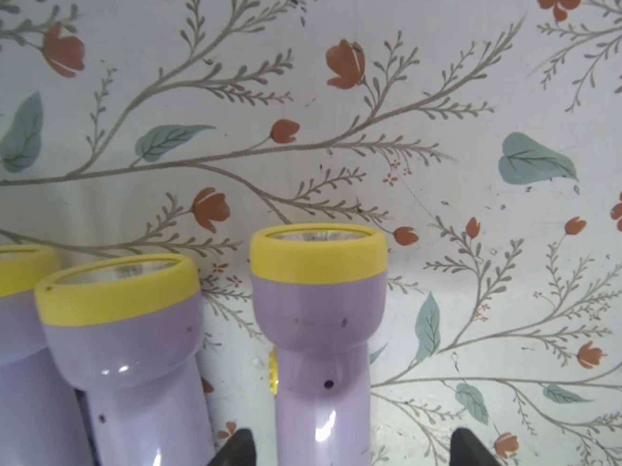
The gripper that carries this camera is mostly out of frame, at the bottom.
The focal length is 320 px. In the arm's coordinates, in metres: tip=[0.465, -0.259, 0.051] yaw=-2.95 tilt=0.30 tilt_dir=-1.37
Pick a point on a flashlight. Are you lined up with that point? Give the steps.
Flashlight: pixel (318, 265)
Going straight down, the gripper lands at: (358, 420)
Error right in the picture ≈ -0.010 m
Error up in the picture ≈ 0.051 m
Picture right, in the arm's axes = (cos(yaw), sin(yaw)) = (cos(-2.95), sin(-2.95)) = (-0.982, -0.190)
Picture up, in the arm's axes = (-sin(yaw), cos(yaw)) = (0.190, -0.982)
Move = error right · picture right + error up · picture up = -0.010 · (-0.982, -0.190) + 0.051 · (0.190, -0.982) = (0.020, -0.048) m
New position = tip + move = (0.465, -0.259) + (0.020, -0.048) = (0.485, -0.307) m
Distance to move = √(0.020² + (-0.048)²) = 0.052 m
Lined up (within 0.02 m)? 0.052 ≥ 0.02, so no
